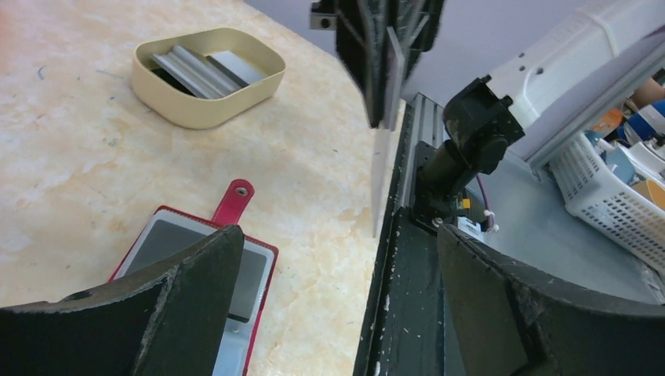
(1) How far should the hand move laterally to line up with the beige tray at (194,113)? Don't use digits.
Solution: Fourteen centimetres left.
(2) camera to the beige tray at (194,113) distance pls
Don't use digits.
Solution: Thirty-three centimetres.
